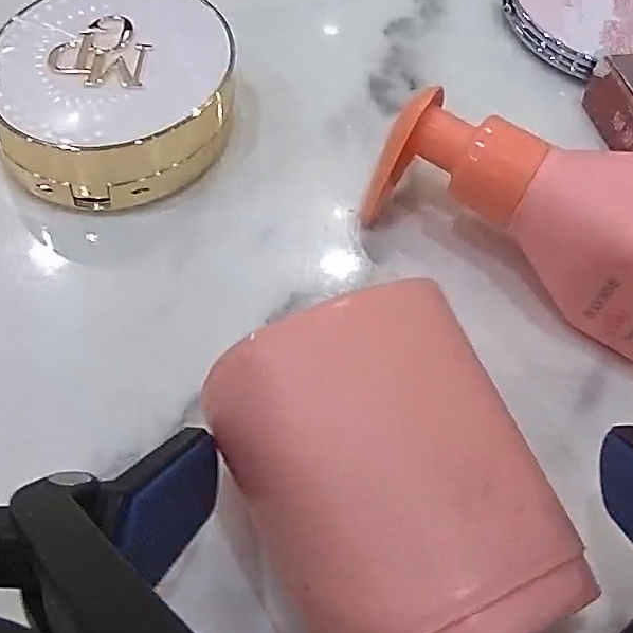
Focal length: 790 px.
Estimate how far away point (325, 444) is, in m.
0.13
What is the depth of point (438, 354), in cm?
14.3
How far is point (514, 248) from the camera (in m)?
0.23
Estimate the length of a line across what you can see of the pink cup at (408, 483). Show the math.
Physical span ≈ 5.4 cm
Endpoints: (255, 548), (523, 436)
Span in pixels = √((523 − 255)² + (548 − 436)²) = 290 px
